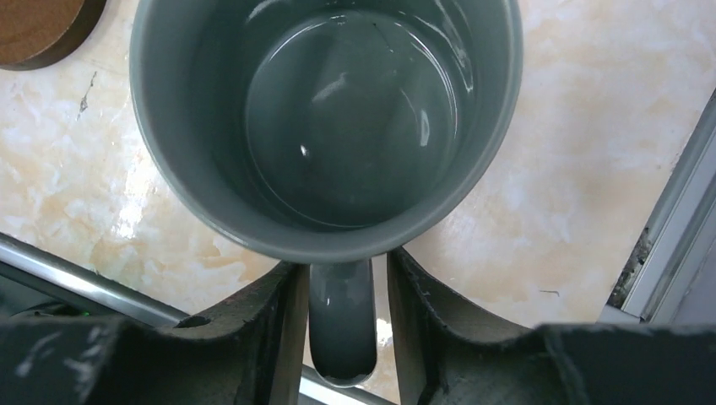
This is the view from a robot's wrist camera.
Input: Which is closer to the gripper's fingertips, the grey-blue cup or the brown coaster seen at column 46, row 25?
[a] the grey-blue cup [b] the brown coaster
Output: [a]
